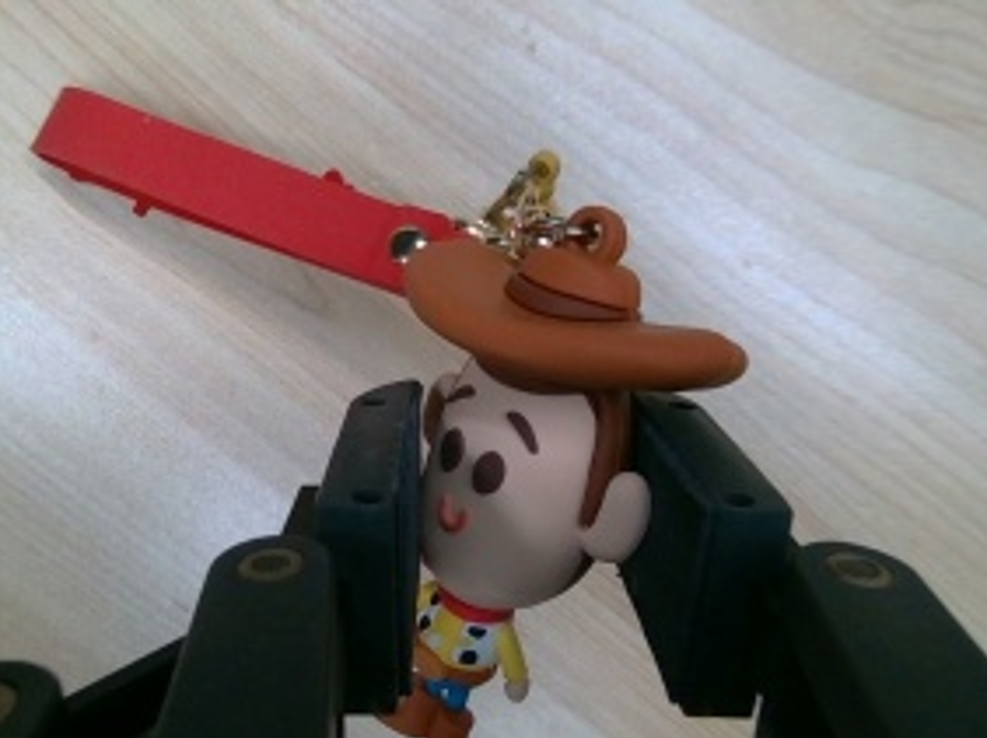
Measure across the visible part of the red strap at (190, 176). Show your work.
Physical size: about 8.3 cm
Edges: (42, 128), (391, 242)
Apparent size = sqrt((391 - 42)^2 + (242 - 128)^2) = 367 px
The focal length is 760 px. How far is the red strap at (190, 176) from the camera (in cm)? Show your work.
Depth = focal length * physical size / apparent size = 760 * 8.3 / 367 = 17.2 cm
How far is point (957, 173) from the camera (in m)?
0.19
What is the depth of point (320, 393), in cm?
18.6
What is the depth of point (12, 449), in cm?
18.4
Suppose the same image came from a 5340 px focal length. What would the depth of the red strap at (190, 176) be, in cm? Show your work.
Depth = focal length * physical size / apparent size = 5340 * 8.3 / 367 = 120.8 cm
